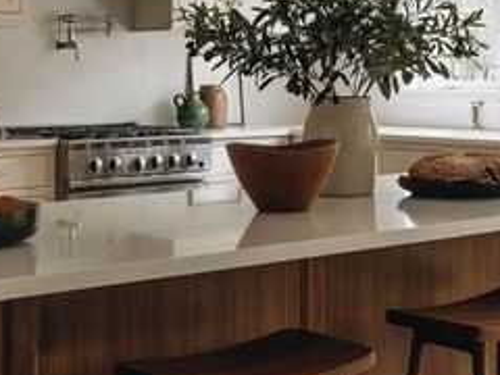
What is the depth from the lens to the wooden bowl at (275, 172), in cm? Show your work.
Edges: (226, 150), (337, 147)
Actual size across the view: about 23.9 cm
Size in the image = sqrt((337 - 226)^2 + (150 - 147)^2) = 111 px
Focal length: about 1190 px
Distance from the camera = focal length * actual size / size in the image = 1190 * 23.9 / 111 = 256.2 cm
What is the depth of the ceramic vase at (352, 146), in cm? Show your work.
Edges: (341, 96), (341, 198)
Actual size across the view: about 24.8 cm
Size in the image = 198 - 96 = 102 px
Distance from the camera = focal length * actual size / size in the image = 1190 * 24.8 / 102 = 289.3 cm
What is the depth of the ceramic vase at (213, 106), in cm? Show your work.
Edges: (208, 83), (222, 129)
Actual size across the view: about 24.2 cm
Size in the image = sqrt((222 - 208)^2 + (129 - 83)^2) = 48 px
Distance from the camera = focal length * actual size / size in the image = 1190 * 24.2 / 48 = 600.0 cm
